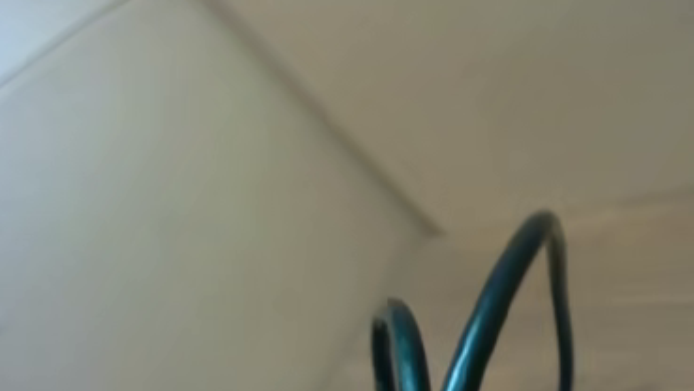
Q1. Depth estimate for the cardboard wall located at (x=72, y=168), please.
A1. 98.4 centimetres

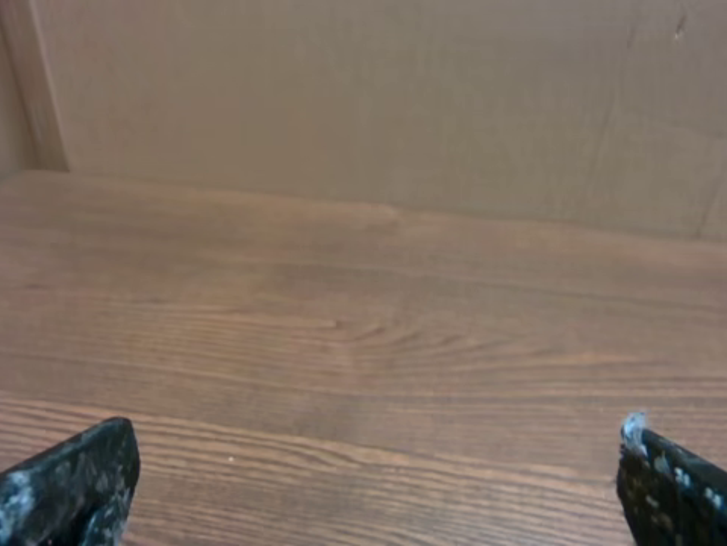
Q2. Depth estimate for the point at (x=532, y=370), please.
A2. 36.1 centimetres

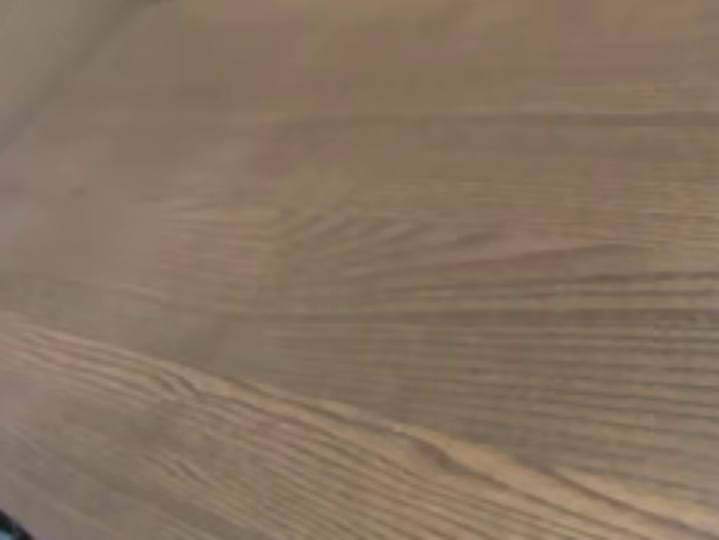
Q3. Depth estimate for the point at (x=202, y=519), please.
A3. 52.8 centimetres

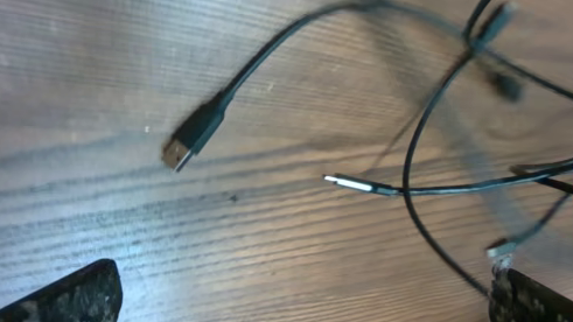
Q4. Depth estimate for the black plug located at (x=184, y=152), please.
A4. 20.8 centimetres

